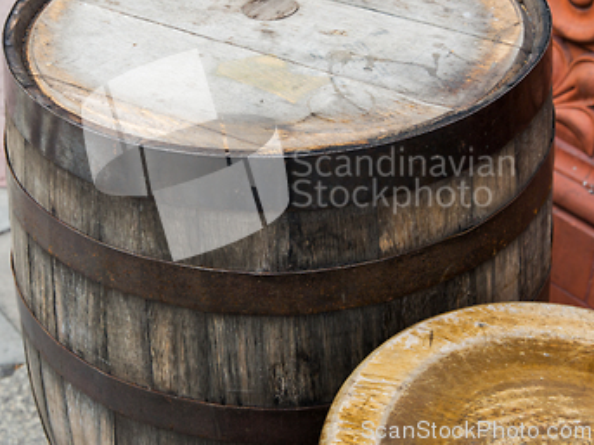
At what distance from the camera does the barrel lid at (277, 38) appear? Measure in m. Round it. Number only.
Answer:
1.3
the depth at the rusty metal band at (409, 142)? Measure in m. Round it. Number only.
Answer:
1.1
